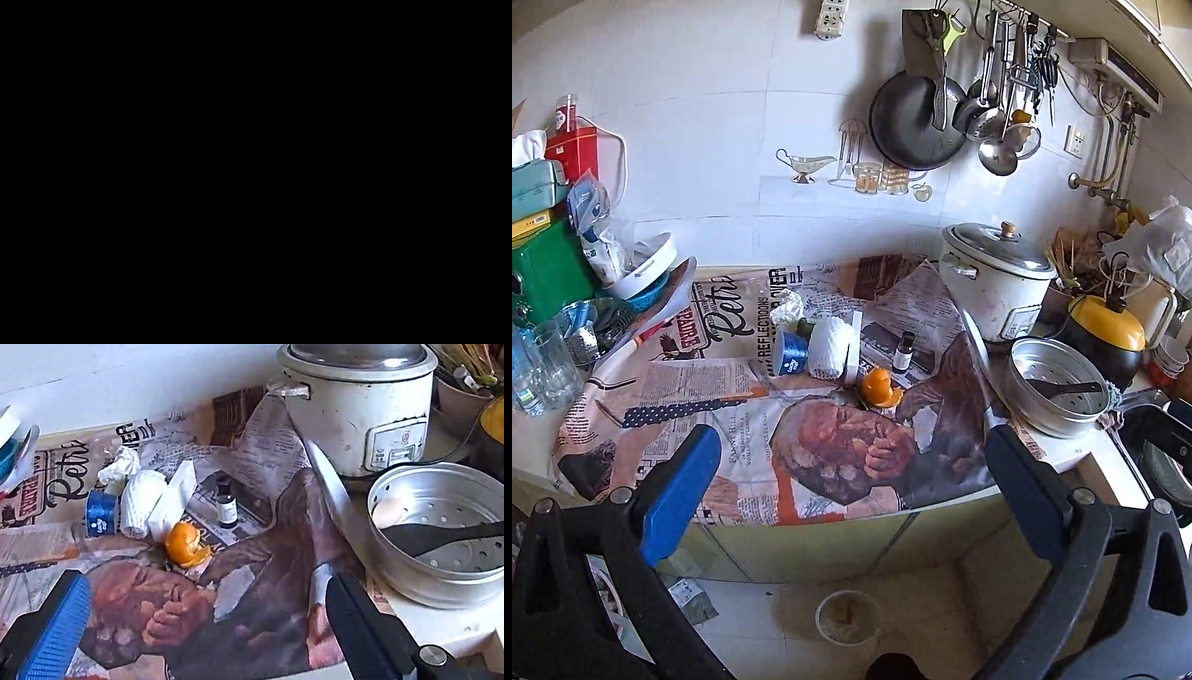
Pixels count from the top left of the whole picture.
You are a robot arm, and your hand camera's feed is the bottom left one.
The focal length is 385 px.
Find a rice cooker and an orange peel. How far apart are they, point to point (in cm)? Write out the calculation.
Rice cooker: pixel (360, 405), depth ≈ 46.9 cm
Orange peel: pixel (186, 545), depth ≈ 48.2 cm
Gap in the image plane ≈ 29.1 cm
Depth gap = 48.2 - 46.9 = 1.3 cm
Straight-line distance = √(gap in the image plane² + depth gap²) = √(29.1² + 1.3²) = 29.1 cm
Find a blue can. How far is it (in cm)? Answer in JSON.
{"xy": [100, 514], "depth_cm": 54.7}
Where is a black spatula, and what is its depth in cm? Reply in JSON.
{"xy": [421, 538], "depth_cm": 42.8}
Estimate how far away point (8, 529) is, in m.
0.630
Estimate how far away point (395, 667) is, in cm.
7.1
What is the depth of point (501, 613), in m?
0.331
